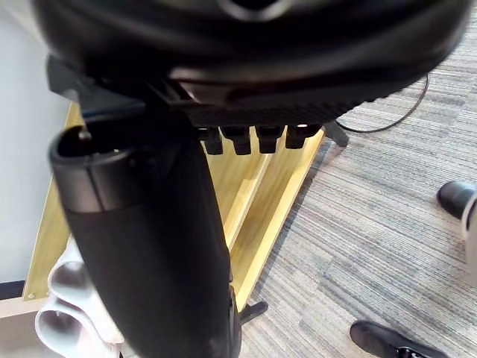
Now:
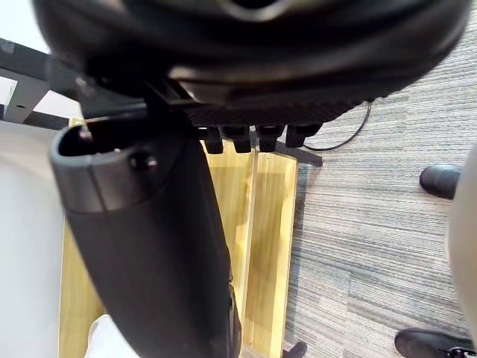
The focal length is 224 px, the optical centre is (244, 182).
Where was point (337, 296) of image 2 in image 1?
[312, 273]
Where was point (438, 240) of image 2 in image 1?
[430, 253]
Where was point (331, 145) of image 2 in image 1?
[363, 128]
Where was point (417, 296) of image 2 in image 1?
[388, 296]
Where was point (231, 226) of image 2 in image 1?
[238, 177]
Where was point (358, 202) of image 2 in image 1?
[367, 194]
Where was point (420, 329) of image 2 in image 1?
[379, 324]
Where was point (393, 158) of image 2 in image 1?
[422, 161]
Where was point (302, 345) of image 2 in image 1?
[264, 305]
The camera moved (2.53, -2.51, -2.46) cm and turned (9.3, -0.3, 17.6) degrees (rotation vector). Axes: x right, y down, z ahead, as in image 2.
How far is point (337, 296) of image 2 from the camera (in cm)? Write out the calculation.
In image 1: (312, 273)
Lens distortion: small
With the camera's turn undone = (312, 273) rotated by (-9.3, 0.3, -17.6) degrees = (351, 290)
Shift in x = 351 - 337 = 14 px
Pixels from centre = 351 - 244 = 107 px
Depth = (focal length * move right - pixels from centre * move ahead) / shift = (224 * 2.53 - 107 * (-2.46)) / 14 = (566.72 - (-263.22)) / 14 = 829.94 / 14 = 59.3 cm
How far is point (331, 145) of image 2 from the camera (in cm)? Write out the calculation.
In image 1: (363, 128)
Lens distortion: small
With the camera's turn undone = (363, 128) rotated by (-9.3, 0.3, -17.6) degrees = (344, 133)
Shift in x = 344 - 331 = 13 px
Pixels from centre = 344 - 244 = 100 px
Depth = (focal length * move right - pixels from centre * move ahead) / shift = (224 * 2.53 - 100 * (-2.46)) / 13 = (566.72 - (-246)) / 13 = 812.72 / 13 = 62.5 cm
